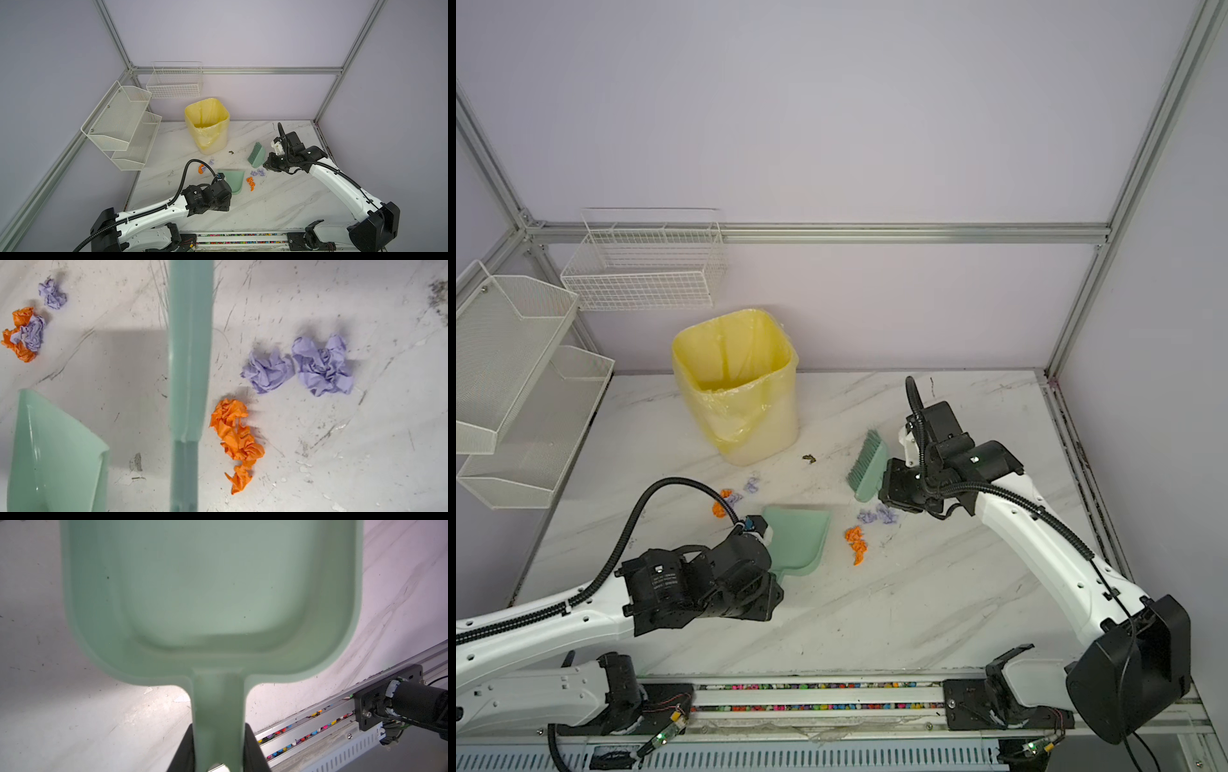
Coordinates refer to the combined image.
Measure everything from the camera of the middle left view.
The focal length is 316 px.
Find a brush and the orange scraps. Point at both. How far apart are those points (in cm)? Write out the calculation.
Brush: pixel (189, 322), depth: about 7.4 cm
Orange scraps: pixel (236, 439), depth: about 25.2 cm
Difference across the image: about 6.4 cm
Depth difference = 25.2 - 7.4 = 17.8 cm
Total distance = sqrt(difference across the image^2 + depth difference^2) = sqrt(6.4^2 + 17.8^2) = 18.9 cm
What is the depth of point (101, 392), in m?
0.351
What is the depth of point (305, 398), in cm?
24.6
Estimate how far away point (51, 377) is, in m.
0.391
